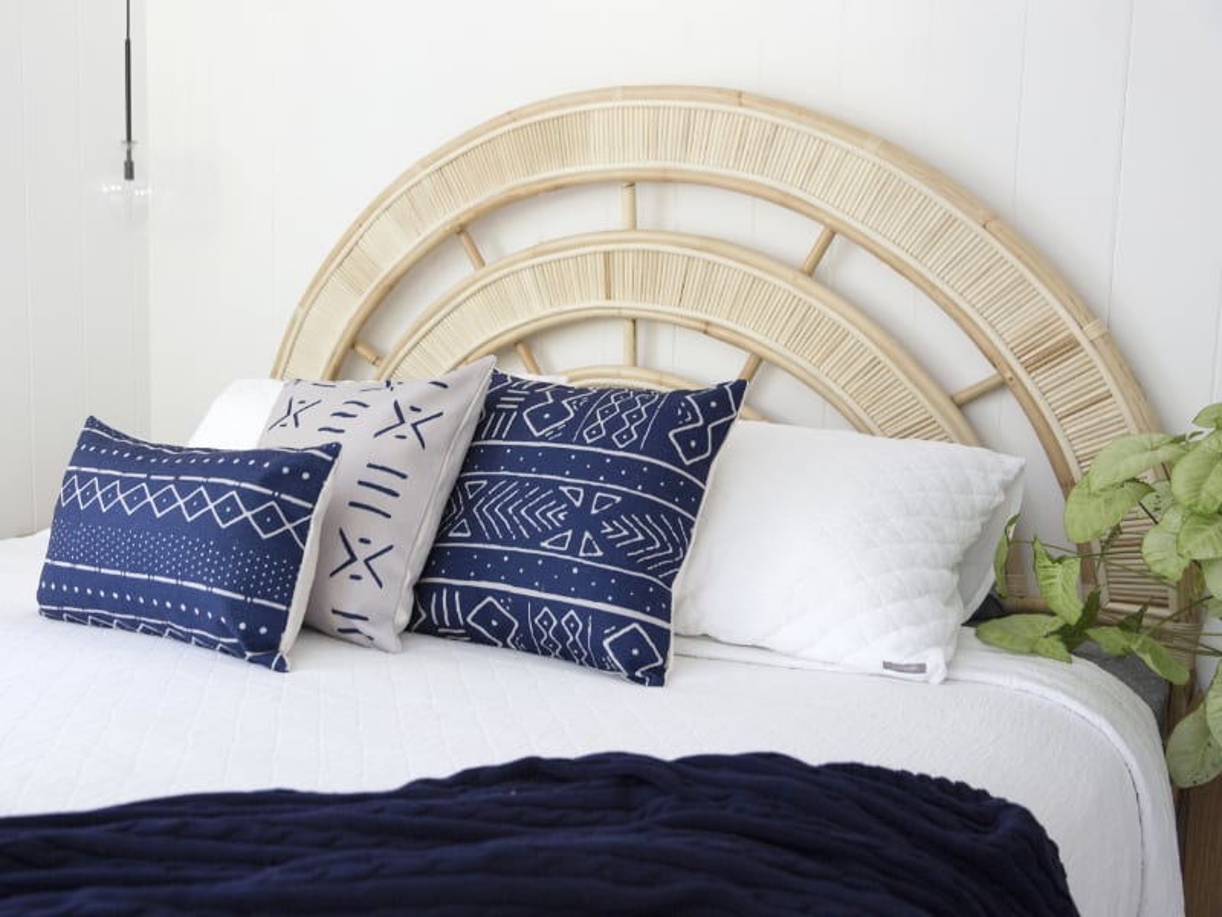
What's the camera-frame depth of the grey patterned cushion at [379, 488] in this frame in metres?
3.14 metres.
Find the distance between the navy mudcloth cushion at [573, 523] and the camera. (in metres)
3.07 metres.
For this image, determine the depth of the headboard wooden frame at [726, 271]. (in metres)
3.73 metres.
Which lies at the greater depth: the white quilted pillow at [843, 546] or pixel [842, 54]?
Pixel [842, 54].
